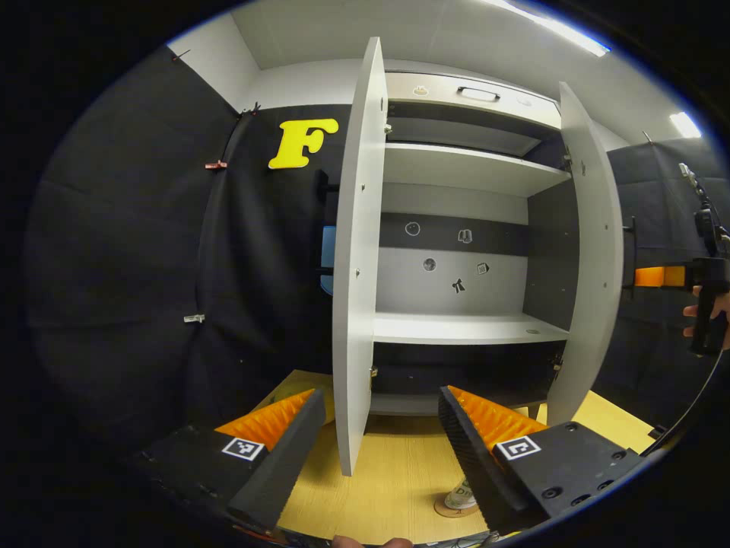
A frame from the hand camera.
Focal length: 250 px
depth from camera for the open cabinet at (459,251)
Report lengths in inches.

28.2in

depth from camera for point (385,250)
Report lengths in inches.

29.0in

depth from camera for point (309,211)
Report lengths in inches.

36.2in

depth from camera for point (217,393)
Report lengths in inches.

33.7in

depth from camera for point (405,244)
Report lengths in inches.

28.8in

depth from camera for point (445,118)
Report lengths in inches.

20.9in

